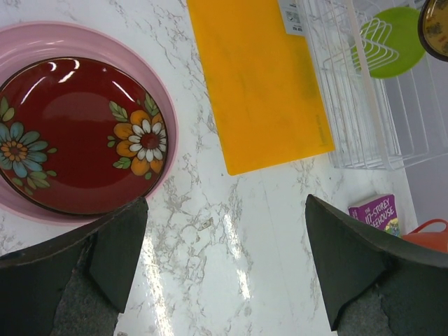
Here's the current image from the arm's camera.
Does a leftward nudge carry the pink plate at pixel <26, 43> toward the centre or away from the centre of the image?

away from the centre

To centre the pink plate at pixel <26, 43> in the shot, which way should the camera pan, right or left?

left

